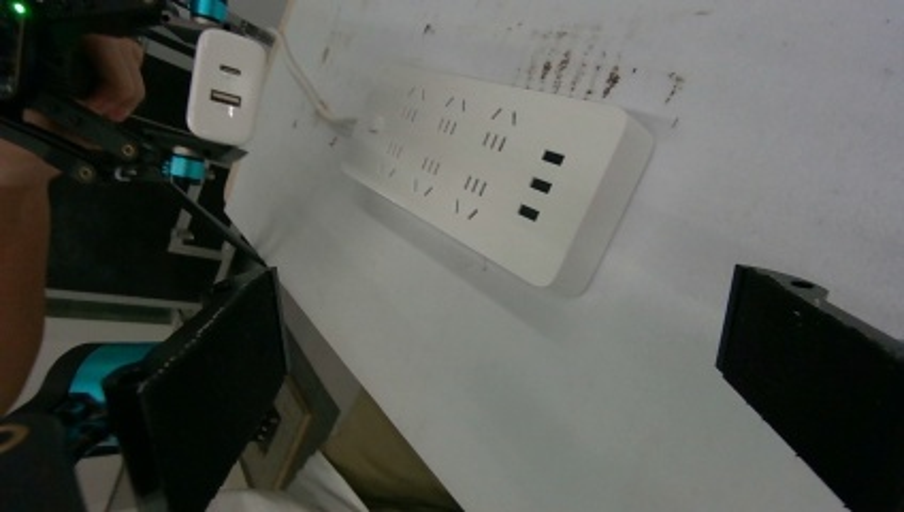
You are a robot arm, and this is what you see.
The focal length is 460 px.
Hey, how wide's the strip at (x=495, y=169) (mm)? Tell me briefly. The breadth of the strip at (x=495, y=169) is about 84 mm.
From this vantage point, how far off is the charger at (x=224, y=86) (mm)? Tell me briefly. The depth of the charger at (x=224, y=86) is 201 mm.
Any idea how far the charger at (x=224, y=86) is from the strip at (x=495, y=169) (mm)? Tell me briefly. The straight-line distance between the charger at (x=224, y=86) and the strip at (x=495, y=169) is 131 mm.
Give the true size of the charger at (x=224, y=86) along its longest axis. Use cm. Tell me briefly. The actual length of the charger at (x=224, y=86) is close to 4.7 cm.
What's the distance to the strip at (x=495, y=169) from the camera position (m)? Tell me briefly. From the viewpoint of this photo, the strip at (x=495, y=169) is 0.240 m away.
